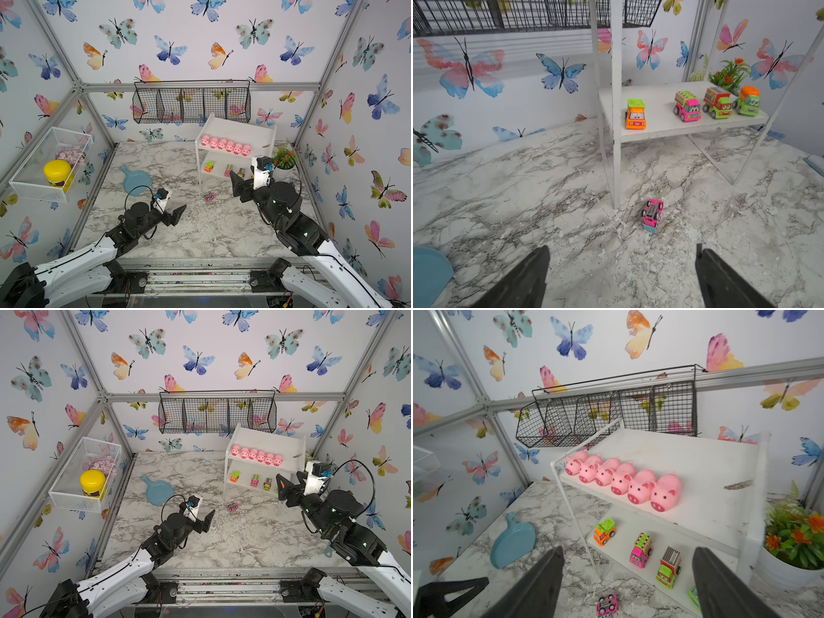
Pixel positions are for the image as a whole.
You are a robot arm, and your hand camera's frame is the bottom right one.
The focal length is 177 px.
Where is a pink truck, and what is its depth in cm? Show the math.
Location: (606, 605)
Opposite edges: (596, 606), (617, 605)
Apparent size = √((617 − 596)² + (606 − 605)²) = 21 px
Actual size ≈ 5.2 cm
Distance from the camera = focal length × actual size / apparent size = 177 × 5.2 / 21 = 43.8 cm
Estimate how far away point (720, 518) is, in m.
0.190
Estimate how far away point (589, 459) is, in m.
0.287
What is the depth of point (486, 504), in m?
0.775
